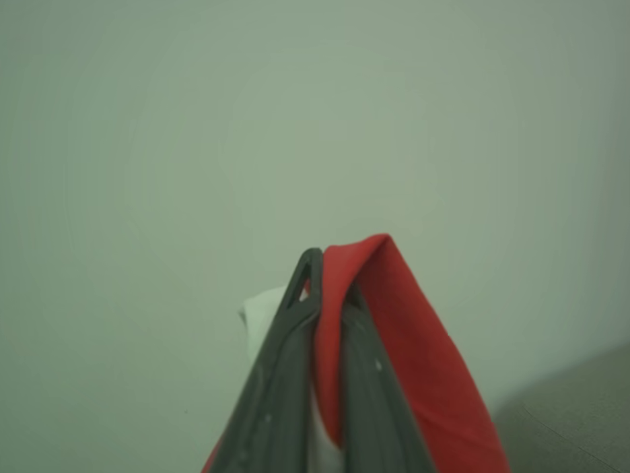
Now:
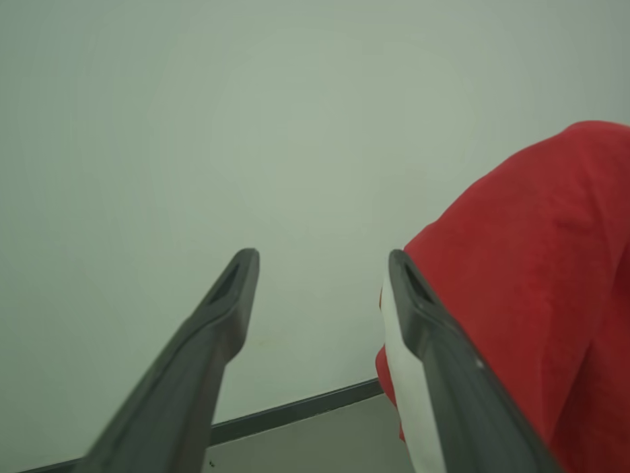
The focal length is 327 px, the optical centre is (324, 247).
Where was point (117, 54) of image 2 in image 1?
[146, 258]
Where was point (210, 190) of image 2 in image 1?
[222, 364]
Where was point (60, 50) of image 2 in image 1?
[96, 259]
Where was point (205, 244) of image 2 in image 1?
[216, 417]
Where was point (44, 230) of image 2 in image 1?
[60, 417]
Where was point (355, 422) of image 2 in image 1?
out of view
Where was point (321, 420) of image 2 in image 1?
out of view
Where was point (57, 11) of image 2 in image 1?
[98, 229]
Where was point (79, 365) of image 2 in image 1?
out of view
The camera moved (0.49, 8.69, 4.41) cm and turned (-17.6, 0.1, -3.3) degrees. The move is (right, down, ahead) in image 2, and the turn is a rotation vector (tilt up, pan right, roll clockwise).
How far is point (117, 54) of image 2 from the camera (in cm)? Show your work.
Match in image 1: (146, 258)
Lens distortion: too large to triangulate
Estimated depth ≈ 33.6 cm
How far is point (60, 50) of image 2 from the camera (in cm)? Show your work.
Match in image 1: (96, 259)
Lens distortion: too large to triangulate
Estimated depth ≈ 31.9 cm
